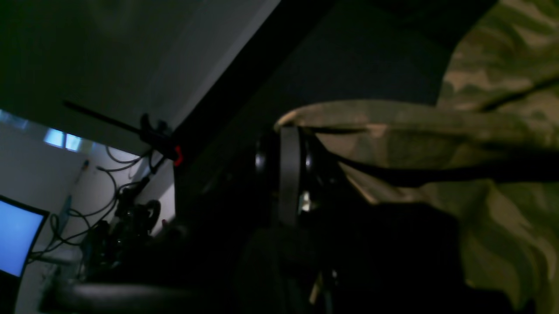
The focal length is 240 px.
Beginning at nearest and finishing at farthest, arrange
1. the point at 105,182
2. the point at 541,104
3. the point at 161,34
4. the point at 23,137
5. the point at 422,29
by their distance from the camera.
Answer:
the point at 541,104 < the point at 422,29 < the point at 161,34 < the point at 105,182 < the point at 23,137

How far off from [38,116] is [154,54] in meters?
0.330

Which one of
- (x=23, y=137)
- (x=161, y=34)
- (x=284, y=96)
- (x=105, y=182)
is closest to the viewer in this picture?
(x=284, y=96)

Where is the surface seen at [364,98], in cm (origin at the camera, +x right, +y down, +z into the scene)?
(8.6, -6.5, 25.2)

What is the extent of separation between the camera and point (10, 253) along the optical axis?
0.642 metres

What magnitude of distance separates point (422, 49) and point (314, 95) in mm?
131

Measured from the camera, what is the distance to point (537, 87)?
0.152 m

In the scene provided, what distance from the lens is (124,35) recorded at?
50.9cm

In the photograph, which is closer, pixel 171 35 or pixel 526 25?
pixel 526 25

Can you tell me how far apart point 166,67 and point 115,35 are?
0.112m

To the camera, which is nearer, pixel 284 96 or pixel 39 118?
pixel 284 96

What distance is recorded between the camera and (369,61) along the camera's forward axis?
264 millimetres

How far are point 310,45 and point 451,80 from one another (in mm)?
223

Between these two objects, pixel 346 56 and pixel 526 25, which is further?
pixel 346 56

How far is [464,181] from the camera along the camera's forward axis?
0.524ft

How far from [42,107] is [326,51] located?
26.72 inches

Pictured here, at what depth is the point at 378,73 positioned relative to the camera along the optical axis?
0.818ft

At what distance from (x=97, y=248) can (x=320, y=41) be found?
0.657 m

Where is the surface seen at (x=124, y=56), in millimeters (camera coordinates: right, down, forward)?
(-363, -236, 535)

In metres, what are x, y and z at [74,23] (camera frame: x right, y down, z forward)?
(-0.426, -0.277, 0.472)

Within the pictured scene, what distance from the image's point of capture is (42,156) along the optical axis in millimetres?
1591

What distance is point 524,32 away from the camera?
165 mm

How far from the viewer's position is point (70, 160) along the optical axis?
170.4 centimetres
